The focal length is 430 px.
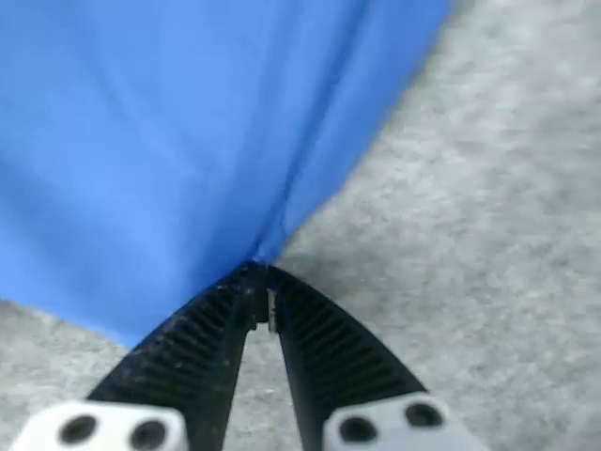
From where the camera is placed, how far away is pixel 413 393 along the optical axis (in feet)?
0.273

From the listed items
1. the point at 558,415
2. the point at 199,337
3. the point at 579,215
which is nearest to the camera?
the point at 199,337

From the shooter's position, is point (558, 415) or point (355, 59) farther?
point (558, 415)

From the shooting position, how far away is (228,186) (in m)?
0.119

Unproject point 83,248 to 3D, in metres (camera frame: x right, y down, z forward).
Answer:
(-0.064, 0.009, 0.130)

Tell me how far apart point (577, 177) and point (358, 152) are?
0.195 ft

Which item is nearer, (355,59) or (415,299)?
(355,59)

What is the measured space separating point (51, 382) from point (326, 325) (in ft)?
0.369

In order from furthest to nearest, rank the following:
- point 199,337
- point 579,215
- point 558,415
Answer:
1. point 558,415
2. point 579,215
3. point 199,337

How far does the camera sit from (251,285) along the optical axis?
11.8 cm

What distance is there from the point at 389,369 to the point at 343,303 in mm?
45

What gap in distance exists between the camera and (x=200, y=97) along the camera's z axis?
0.108 meters

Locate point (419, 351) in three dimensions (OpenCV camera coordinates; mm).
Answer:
(41, 44, 142)

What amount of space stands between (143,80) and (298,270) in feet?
0.221

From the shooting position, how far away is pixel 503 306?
0.134m

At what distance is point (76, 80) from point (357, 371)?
97 mm

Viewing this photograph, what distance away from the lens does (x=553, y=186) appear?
4.58 inches

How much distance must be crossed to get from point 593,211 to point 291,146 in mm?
87

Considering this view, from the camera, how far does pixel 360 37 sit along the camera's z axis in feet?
0.326

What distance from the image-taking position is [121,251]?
0.426 feet

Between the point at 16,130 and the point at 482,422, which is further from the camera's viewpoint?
the point at 482,422

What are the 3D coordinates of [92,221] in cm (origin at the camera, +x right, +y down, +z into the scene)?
(-5.9, 0.1, 12.6)

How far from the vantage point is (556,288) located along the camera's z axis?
131 millimetres
